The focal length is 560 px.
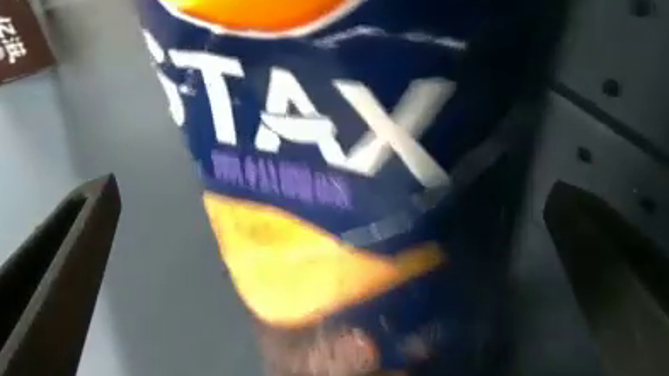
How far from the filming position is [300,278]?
0.103m

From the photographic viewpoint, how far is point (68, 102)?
0.315m

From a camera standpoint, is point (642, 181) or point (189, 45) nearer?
point (189, 45)

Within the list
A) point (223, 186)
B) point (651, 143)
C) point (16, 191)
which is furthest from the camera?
point (16, 191)

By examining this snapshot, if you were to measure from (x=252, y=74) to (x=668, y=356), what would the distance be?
72mm

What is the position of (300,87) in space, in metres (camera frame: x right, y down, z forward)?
(-0.005, -0.013, 0.074)

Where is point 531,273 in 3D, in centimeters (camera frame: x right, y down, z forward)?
(7.1, 3.1, 20.7)

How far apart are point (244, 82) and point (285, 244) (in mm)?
32

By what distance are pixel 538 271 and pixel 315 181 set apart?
0.482 feet

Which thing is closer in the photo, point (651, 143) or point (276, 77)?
point (276, 77)

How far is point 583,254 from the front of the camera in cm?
10.7

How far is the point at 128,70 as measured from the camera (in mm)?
328

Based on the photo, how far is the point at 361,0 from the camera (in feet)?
0.216

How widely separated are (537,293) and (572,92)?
0.230ft

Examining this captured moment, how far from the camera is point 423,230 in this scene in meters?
0.091

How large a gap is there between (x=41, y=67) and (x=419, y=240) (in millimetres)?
309

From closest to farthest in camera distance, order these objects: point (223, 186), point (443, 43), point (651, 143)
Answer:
1. point (443, 43)
2. point (223, 186)
3. point (651, 143)

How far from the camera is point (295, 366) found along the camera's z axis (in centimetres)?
12.8

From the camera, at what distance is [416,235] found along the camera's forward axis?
0.303ft

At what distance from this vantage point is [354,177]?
8.4 cm

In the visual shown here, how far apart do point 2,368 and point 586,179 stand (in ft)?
0.588

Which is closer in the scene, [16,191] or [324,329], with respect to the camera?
[324,329]

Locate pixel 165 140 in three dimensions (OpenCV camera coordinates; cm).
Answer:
(-8.7, -2.4, 28.5)
